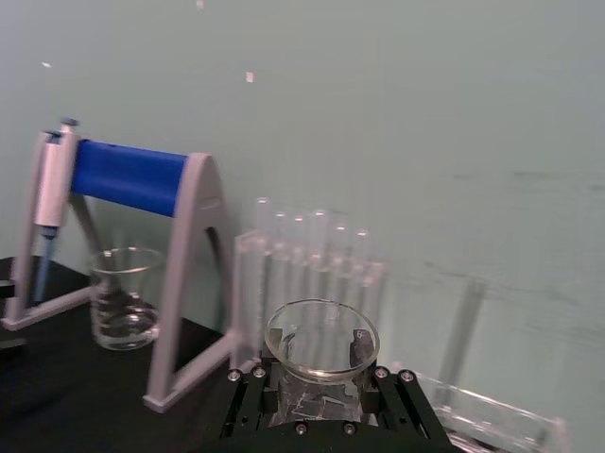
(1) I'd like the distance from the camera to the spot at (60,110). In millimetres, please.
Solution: The spot at (60,110) sits about 635 mm away.
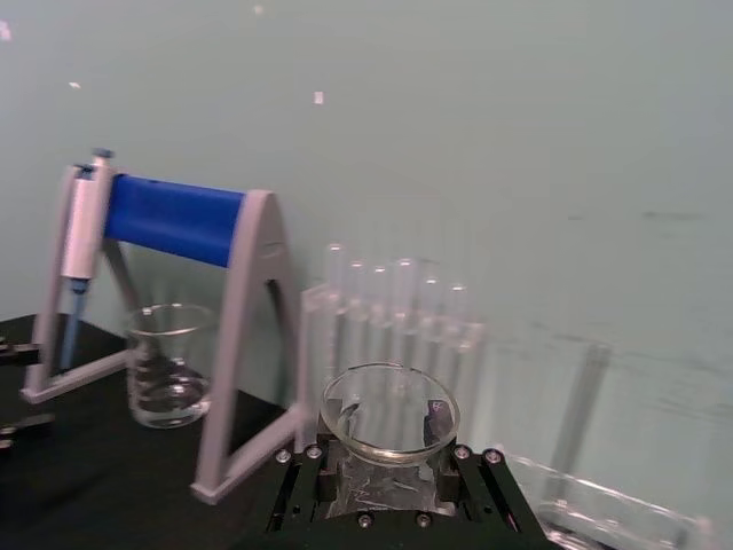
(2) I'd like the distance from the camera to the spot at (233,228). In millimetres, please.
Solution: The spot at (233,228) sits about 399 mm away.
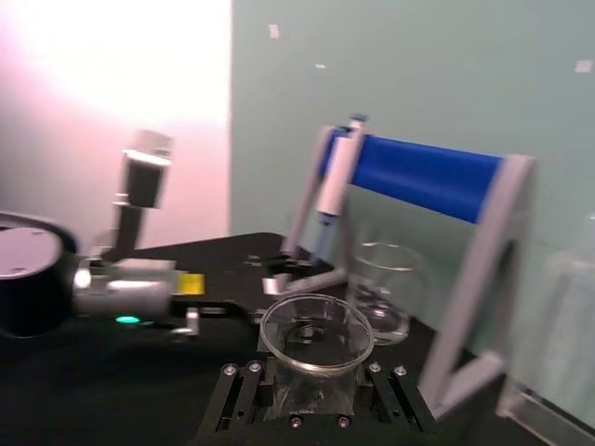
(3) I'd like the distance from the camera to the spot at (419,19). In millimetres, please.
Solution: The spot at (419,19) sits about 501 mm away.
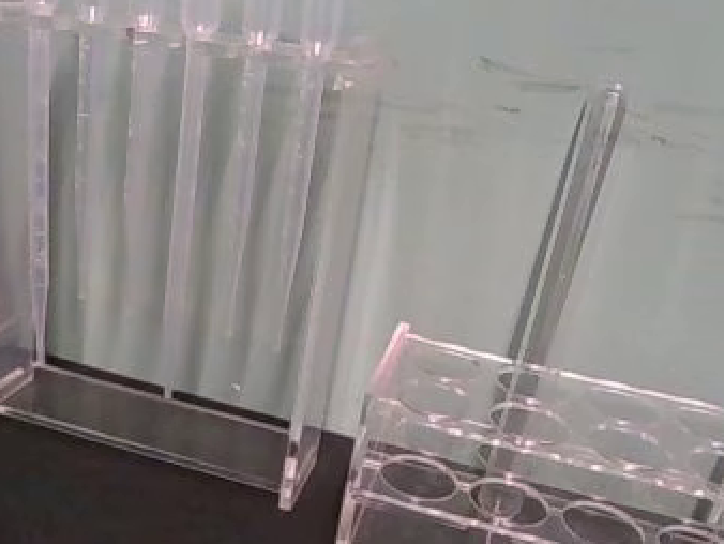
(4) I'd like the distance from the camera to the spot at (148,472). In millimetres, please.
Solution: The spot at (148,472) sits about 350 mm away.
